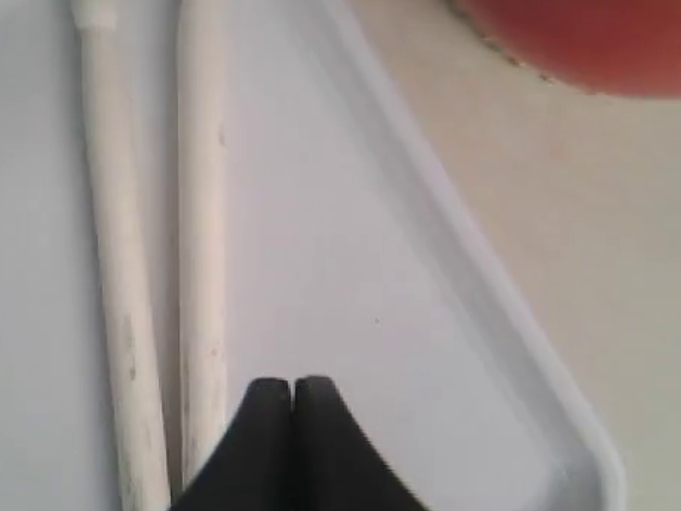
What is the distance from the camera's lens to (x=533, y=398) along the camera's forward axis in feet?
0.798

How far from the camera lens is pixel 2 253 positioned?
9.29 inches

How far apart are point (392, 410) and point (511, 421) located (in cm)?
3.8

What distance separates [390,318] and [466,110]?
73mm

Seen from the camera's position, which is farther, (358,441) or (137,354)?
(137,354)

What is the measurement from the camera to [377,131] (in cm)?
24.2

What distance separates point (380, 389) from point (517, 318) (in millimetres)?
50

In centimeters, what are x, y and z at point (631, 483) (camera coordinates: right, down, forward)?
(9.2, 7.2, 24.6)

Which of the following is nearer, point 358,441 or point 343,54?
point 358,441

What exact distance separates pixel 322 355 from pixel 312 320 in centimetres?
1.2

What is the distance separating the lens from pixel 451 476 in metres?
0.242

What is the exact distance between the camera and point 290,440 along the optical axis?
0.321 ft

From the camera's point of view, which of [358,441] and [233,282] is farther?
[233,282]

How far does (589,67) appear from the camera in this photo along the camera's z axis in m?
0.197

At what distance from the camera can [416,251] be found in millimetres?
242

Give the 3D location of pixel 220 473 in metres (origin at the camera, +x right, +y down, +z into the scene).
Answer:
(-0.014, 0.025, 0.086)

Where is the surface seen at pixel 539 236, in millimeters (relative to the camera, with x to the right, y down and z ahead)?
(65, -6, 246)

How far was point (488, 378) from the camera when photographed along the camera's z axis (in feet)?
0.797

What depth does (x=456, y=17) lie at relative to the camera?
0.808 feet

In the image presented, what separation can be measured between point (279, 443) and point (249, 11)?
182 millimetres

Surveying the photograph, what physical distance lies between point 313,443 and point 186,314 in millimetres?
151
